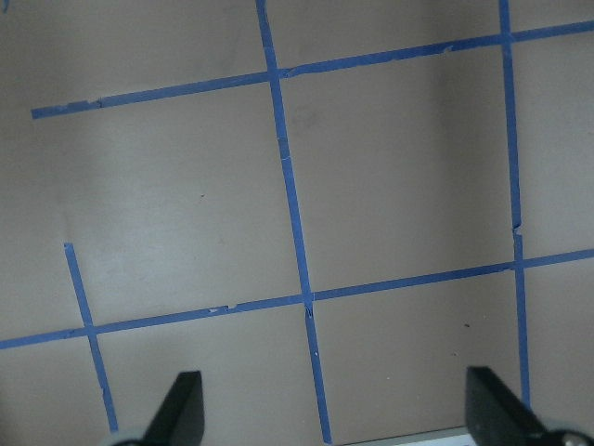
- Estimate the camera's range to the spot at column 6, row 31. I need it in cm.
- That's 42.4 cm.
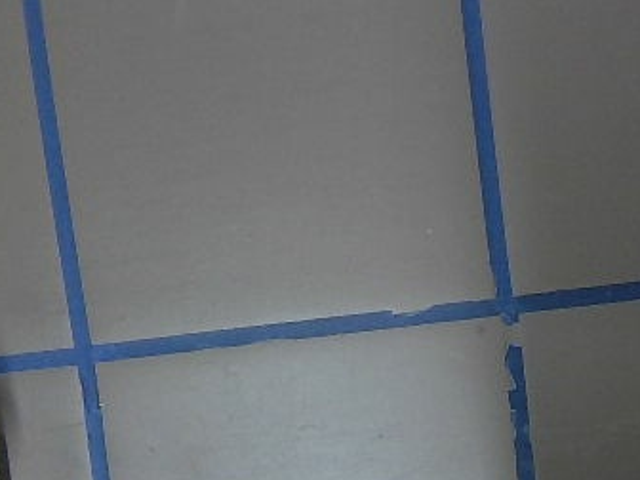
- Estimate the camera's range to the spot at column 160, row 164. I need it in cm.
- That's 50.8 cm.
